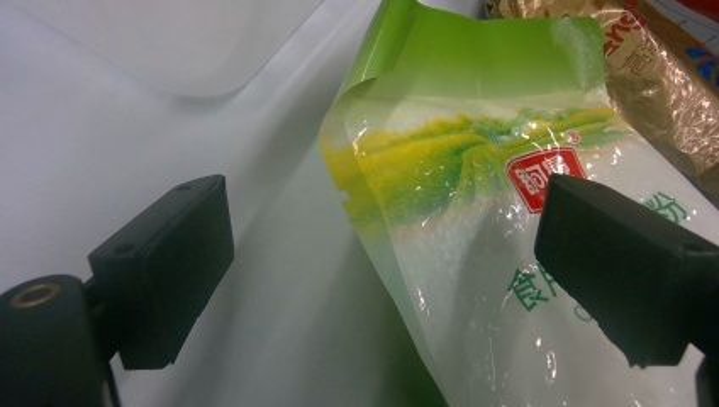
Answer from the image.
Tell me the distance from the viewpoint to the surface at (384, 343). (Unit: centimetres) Answer: 11.0 centimeters.
Is the surface at (580, 131) in excess of 7 centimeters from the lens? True or false? Answer: True.
Can you tell if the surface at (119, 202) is more than 30 centimeters away from the camera? True or false? Answer: False.
i need the depth for the surface at (323, 216)
(Unit: centimetres) Answer: 12.2 centimeters.
The surface at (277, 107) from the surface at (272, 58), distance? (Unit: centimetres) Answer: 2.3 centimeters.
How far does the camera sit from the surface at (272, 58)? (Unit: centimetres) Answer: 14.3 centimeters.
Say the depth of the surface at (277, 107). (Unit: centimetres) Answer: 13.4 centimeters.
Looking at this photo, what's the depth of the surface at (48, 22)? (Unit: centimetres) Answer: 12.3 centimeters.
